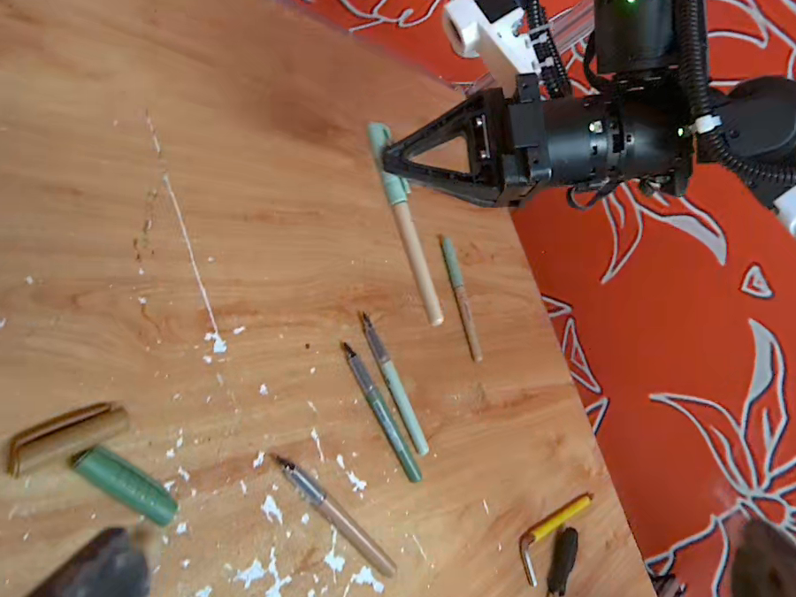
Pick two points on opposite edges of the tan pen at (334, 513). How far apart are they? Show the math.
Physical size: about 12.1 cm
Edge pixels: (276, 454), (393, 574)
Size in pixels = sqrt((393 - 276)^2 + (574 - 454)^2) = 168 px
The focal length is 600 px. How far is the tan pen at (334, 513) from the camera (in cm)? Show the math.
Distance = focal length * physical size / size in pixels = 600 * 12.1 / 168 = 43.2 cm
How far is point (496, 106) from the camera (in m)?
0.39
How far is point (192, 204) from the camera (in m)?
0.45
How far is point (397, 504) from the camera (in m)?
0.47
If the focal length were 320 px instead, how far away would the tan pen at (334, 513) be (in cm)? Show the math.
Distance = focal length * physical size / size in pixels = 320 * 12.1 / 168 = 23.0 cm
